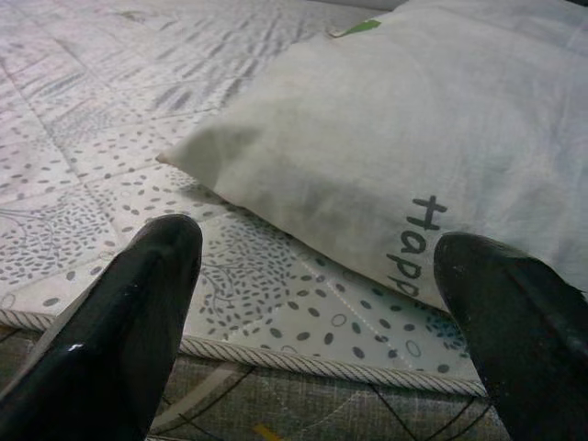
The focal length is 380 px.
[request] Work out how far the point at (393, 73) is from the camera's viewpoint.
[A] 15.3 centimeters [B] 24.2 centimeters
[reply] [B] 24.2 centimeters
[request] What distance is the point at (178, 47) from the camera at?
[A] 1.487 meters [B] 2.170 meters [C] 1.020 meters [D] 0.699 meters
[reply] [D] 0.699 meters
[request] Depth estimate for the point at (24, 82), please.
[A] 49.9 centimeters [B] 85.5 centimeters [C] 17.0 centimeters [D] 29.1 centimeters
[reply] [A] 49.9 centimeters
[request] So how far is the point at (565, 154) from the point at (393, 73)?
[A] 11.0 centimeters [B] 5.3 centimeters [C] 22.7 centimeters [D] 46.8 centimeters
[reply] [A] 11.0 centimeters
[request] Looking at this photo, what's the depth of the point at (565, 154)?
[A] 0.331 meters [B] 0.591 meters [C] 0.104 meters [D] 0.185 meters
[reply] [D] 0.185 meters
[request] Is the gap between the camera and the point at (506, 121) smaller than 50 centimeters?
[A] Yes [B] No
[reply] [A] Yes
